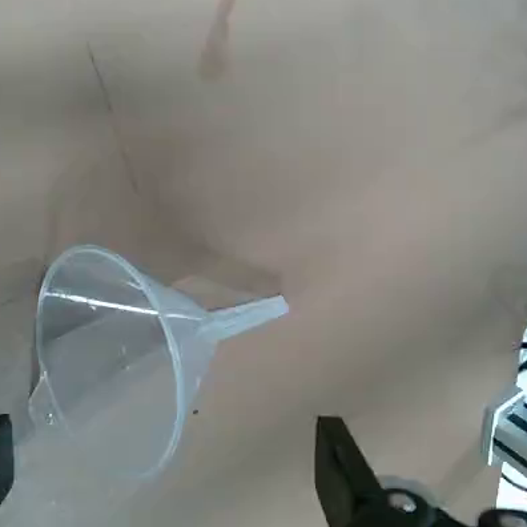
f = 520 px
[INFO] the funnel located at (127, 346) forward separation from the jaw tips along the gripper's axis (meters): 0.096
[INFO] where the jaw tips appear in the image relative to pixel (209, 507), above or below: above
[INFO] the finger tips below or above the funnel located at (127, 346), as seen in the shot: below
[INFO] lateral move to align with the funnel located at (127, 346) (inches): left by 1.0
